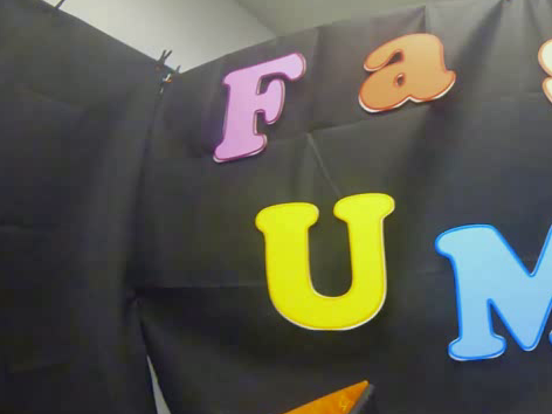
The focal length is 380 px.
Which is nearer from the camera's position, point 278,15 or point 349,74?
point 349,74

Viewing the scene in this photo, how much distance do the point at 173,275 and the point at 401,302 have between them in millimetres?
674

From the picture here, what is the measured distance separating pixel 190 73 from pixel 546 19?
1171 mm

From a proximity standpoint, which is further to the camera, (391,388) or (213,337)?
(213,337)

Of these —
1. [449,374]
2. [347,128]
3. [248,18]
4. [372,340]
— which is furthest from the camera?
[248,18]

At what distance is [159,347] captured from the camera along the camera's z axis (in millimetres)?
1091

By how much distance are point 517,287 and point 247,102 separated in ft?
3.084

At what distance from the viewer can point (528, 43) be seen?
704mm

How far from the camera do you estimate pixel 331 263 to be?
2.788 ft

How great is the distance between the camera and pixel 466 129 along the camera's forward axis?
0.739 m

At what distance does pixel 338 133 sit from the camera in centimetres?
92.7

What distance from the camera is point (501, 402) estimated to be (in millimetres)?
587

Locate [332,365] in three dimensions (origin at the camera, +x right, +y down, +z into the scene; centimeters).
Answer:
(10.0, 40.4, 80.3)

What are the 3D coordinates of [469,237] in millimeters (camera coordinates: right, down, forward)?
(376, 69, 679)

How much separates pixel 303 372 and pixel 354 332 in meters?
0.182

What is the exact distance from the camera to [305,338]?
850mm

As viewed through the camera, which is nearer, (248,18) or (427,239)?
(427,239)

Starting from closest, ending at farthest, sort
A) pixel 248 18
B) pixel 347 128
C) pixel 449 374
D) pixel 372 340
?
1. pixel 449 374
2. pixel 372 340
3. pixel 347 128
4. pixel 248 18

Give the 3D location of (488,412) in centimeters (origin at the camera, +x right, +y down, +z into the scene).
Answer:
(38.6, 49.6, 59.8)

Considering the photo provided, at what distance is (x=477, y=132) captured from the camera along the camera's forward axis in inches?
28.42

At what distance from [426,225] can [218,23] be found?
2.003m

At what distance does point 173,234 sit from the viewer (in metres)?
1.134

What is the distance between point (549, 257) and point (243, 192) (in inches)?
30.02
